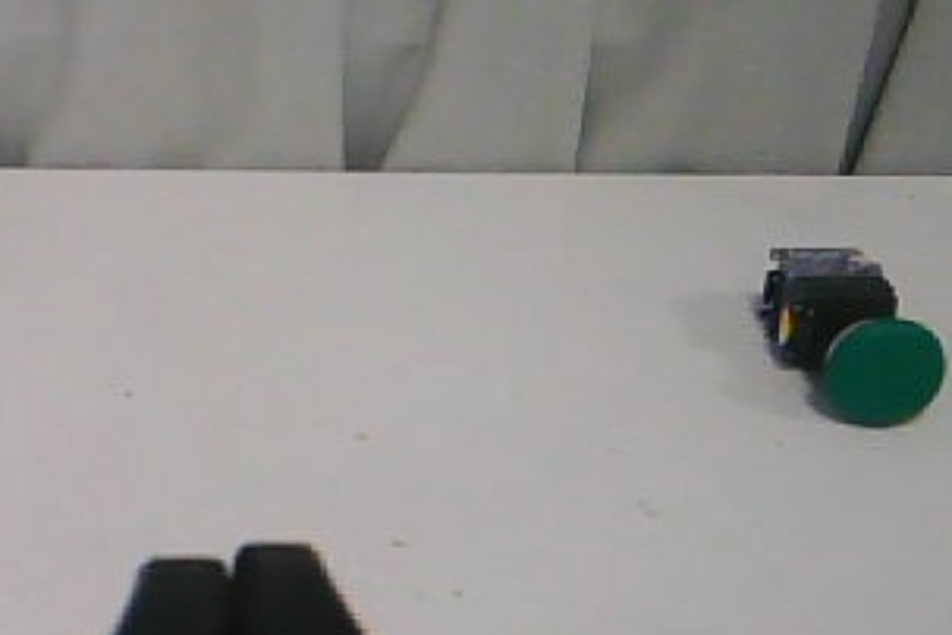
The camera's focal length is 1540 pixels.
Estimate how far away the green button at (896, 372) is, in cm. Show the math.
Physical span ≈ 3.8 cm
Edges: (821, 372), (944, 372)
Span in pixels = 944 − 821 = 123 px
Distance = focal length × physical span ÷ span in pixels = 1540 × 3.8 ÷ 123 = 47.6 cm
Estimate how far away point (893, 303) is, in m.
0.53
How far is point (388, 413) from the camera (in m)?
0.53
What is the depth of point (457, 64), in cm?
65.2
